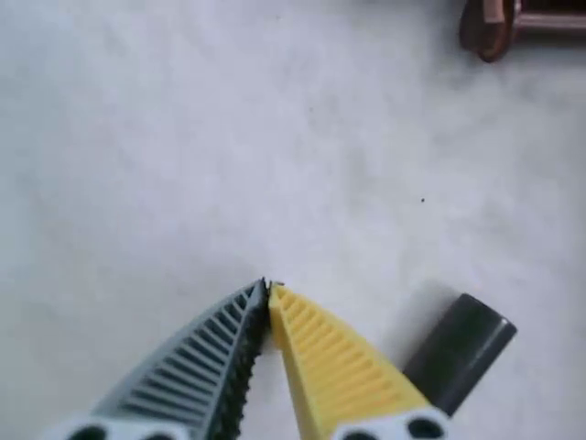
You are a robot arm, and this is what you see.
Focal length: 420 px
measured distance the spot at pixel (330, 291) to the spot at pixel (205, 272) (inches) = 1.6
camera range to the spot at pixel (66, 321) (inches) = 5.4
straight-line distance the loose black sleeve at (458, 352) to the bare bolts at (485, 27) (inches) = 3.6
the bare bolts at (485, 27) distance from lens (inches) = 4.6
